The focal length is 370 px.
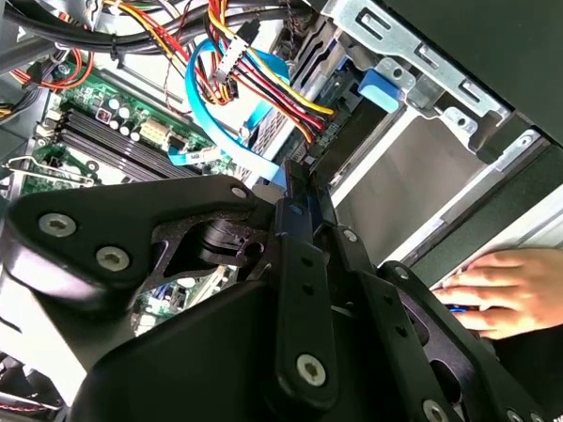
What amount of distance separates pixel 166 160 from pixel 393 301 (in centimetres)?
26.6

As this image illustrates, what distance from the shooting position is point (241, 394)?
0.06m

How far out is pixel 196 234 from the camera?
10.7 centimetres

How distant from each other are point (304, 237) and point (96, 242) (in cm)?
5.7

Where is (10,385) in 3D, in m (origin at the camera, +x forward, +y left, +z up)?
(0.304, 0.226, -0.146)

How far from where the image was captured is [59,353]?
0.07 meters

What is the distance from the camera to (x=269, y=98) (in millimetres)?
153

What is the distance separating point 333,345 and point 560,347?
51.1 centimetres

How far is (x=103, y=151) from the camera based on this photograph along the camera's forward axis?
313mm

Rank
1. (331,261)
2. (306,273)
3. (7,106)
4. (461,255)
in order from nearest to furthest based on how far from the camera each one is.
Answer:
(306,273)
(331,261)
(461,255)
(7,106)

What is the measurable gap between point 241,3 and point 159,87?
121 millimetres

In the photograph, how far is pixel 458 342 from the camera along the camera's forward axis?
0.10 m

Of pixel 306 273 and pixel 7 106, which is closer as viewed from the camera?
pixel 306 273

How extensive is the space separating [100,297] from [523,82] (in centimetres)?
14.7

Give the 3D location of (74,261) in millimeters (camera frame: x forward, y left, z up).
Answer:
(64, 36, -9)

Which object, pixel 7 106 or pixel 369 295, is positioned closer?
pixel 369 295

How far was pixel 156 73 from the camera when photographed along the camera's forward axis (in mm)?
290

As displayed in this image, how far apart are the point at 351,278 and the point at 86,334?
67mm

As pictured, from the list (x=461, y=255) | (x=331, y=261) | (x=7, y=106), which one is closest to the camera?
(x=331, y=261)

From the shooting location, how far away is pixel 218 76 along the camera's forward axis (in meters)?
0.14

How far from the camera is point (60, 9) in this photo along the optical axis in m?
0.22

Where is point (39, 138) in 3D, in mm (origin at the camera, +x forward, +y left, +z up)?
(310, 205, 61)

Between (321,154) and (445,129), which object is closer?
(321,154)
